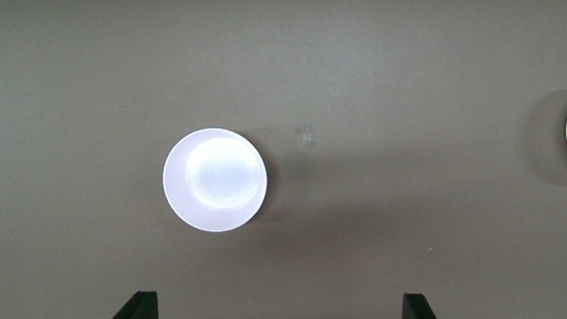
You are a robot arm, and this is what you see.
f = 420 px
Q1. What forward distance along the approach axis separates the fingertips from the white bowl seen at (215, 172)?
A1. Around 0.34 m

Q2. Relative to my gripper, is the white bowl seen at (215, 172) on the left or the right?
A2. Left

